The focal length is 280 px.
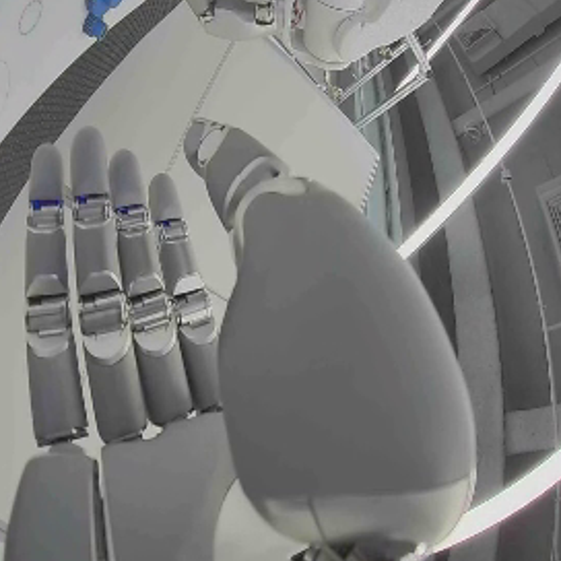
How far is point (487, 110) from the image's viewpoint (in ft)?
8.378

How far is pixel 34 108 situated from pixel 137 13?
0.238m

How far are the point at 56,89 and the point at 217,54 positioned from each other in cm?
124.2

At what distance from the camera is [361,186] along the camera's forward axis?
157.0 cm

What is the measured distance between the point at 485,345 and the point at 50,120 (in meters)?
2.879

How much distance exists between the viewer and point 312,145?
1.394 m

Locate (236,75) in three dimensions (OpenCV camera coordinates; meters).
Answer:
(-0.201, -0.794, 1.191)

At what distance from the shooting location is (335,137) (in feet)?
4.587

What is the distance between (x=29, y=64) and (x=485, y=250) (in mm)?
3092

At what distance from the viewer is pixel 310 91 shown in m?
1.263

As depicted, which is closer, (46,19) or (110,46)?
(46,19)

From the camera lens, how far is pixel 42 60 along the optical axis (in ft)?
0.504

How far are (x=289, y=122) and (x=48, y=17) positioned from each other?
4.285 feet

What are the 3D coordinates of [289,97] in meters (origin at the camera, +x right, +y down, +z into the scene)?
(0.059, -0.719, 1.265)

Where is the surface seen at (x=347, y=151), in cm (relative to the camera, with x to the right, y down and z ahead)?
(37.8, -55.7, 145.1)

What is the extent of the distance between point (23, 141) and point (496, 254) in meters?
3.170

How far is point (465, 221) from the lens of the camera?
2514 mm

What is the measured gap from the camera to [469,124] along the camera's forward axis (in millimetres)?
2610

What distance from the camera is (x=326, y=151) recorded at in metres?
1.426
